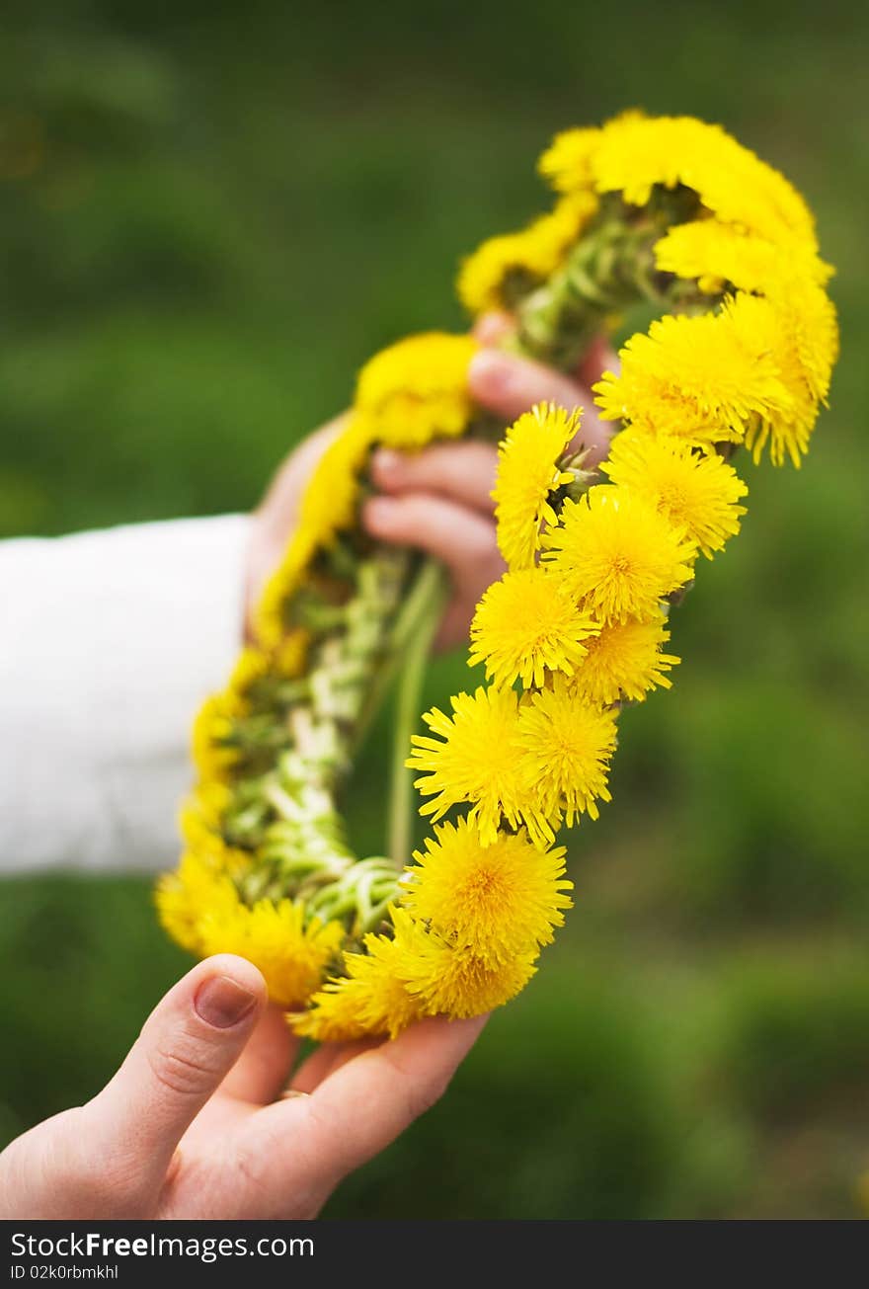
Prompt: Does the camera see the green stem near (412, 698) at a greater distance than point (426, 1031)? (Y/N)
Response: Y.

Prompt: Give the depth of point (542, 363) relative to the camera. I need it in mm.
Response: About 629 millimeters.

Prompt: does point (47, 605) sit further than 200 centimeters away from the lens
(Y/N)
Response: N.

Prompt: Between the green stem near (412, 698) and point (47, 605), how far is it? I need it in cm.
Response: About 15.9 centimeters.

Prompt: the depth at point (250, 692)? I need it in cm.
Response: About 57.3 centimeters.

